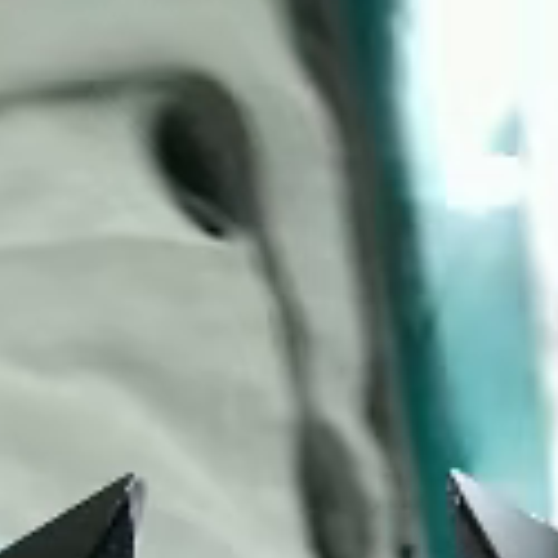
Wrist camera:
* **the spot at pixel 82,91 or the spot at pixel 497,109 farther away:** The spot at pixel 82,91
* **the spot at pixel 82,408 z-depth:** 24.5 centimeters
* **depth of the spot at pixel 37,457:** 26.4 centimeters
* **the spot at pixel 301,29 camera depth:** 16.8 centimeters
* **the spot at pixel 100,104 camera range:** 19.6 centimeters
* **measured depth of the spot at pixel 359,33:** 16.5 centimeters
* **3D distance between the spot at pixel 82,91 and the spot at pixel 497,109:** 8.0 centimeters
